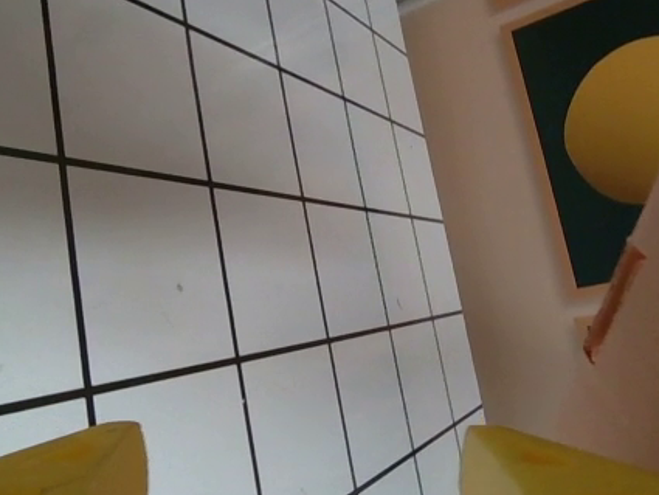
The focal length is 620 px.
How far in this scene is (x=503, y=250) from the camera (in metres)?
0.718

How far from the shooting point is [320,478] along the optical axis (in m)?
0.379

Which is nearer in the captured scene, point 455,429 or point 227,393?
point 227,393

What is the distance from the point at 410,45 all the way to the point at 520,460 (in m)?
0.759

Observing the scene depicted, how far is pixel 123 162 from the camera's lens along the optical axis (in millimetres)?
293

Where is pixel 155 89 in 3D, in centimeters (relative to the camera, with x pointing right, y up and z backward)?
(-9.4, 8.6, -32.5)

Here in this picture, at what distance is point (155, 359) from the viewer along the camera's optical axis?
28.5 centimetres

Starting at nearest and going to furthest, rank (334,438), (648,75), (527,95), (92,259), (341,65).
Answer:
(92,259)
(334,438)
(341,65)
(648,75)
(527,95)

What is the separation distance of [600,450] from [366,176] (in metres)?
0.448

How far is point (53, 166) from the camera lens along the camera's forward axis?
257mm

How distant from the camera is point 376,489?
0.433 m

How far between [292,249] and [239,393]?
112 mm

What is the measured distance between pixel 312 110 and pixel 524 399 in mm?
422

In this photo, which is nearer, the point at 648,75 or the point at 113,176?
the point at 113,176

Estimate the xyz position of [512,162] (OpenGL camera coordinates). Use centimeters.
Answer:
(21.1, 9.9, -71.9)

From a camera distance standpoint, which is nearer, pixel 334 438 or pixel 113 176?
pixel 113 176

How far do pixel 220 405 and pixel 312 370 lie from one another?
93 millimetres

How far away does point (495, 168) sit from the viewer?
0.727 meters

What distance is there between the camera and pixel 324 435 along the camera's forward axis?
0.393 meters

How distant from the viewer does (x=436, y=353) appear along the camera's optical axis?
23.05 inches

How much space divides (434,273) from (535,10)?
34.1 centimetres

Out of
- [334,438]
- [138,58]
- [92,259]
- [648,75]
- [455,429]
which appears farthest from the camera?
[648,75]

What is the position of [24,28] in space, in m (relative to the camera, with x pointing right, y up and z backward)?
(-0.134, 0.096, -0.258)
